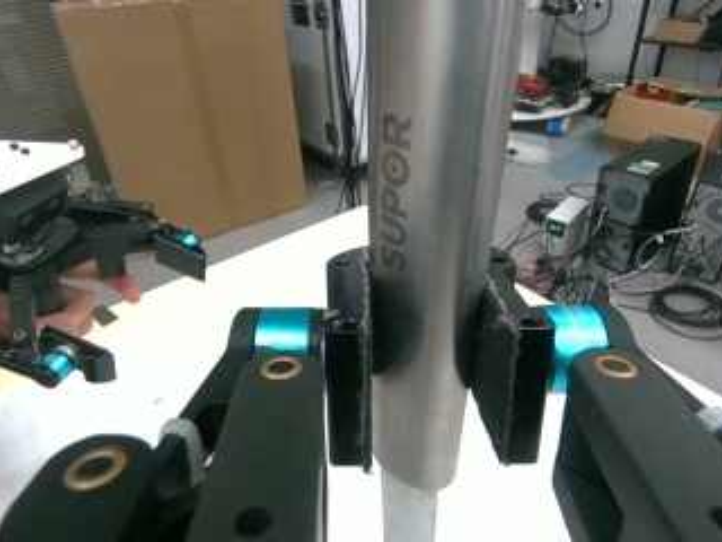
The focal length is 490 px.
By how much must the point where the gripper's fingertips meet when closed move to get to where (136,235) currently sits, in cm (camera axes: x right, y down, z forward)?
(-16.0, -3.0, 21.7)

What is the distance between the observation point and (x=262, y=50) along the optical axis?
1828 mm

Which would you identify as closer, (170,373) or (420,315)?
(420,315)

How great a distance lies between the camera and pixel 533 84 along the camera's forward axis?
8.878ft

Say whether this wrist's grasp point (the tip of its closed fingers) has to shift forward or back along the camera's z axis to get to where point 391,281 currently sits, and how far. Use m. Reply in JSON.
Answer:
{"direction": "back", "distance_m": 0.026}

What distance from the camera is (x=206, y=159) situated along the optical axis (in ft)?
6.20

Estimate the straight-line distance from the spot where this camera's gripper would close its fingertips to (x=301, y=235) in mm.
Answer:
653

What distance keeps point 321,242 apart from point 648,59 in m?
3.04

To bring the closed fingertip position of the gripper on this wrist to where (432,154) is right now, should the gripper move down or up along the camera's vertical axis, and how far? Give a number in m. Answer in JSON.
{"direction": "up", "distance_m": 0.024}

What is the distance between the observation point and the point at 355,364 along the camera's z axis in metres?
0.08

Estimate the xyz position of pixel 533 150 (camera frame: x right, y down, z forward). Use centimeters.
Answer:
(91.1, -63.7, 257.3)

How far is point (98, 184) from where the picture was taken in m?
2.21

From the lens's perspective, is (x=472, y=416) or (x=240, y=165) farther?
(x=240, y=165)

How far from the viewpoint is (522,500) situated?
1.246ft

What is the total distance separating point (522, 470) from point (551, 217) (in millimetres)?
1447

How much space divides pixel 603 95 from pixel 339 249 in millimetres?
2768

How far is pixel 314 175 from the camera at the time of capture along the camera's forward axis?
2.47 meters

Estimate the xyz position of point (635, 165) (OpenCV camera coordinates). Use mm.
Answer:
(869, -333, 1537)

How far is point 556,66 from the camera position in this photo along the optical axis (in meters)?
2.95

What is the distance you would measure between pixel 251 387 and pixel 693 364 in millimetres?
1578

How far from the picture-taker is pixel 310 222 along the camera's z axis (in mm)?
2088

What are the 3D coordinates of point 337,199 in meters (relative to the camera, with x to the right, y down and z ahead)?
(-0.107, -0.324, 2.237)

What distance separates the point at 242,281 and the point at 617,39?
3.20 meters

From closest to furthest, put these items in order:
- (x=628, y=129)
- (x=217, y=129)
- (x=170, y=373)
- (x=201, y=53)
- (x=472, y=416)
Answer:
(x=472, y=416)
(x=170, y=373)
(x=201, y=53)
(x=217, y=129)
(x=628, y=129)

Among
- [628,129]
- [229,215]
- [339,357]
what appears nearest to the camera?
[339,357]

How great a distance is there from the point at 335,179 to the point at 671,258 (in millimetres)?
1466

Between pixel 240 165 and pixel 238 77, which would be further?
pixel 240 165
